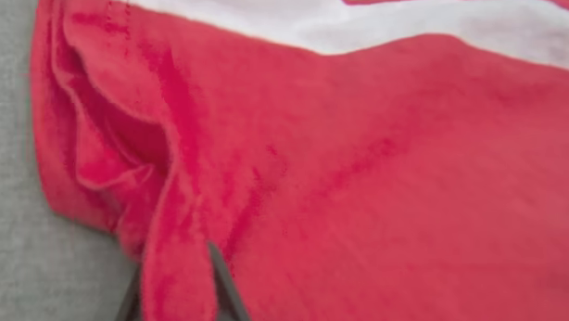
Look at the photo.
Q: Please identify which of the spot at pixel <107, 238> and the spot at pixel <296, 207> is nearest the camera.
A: spot at pixel <107, 238>
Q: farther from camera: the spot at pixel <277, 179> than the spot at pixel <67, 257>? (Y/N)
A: Y
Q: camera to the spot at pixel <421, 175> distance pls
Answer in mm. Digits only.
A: 147
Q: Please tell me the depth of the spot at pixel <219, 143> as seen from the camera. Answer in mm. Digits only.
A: 121
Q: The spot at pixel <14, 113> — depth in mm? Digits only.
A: 102
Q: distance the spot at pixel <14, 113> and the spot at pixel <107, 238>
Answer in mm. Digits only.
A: 40
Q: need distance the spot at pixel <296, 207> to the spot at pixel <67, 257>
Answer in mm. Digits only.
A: 58
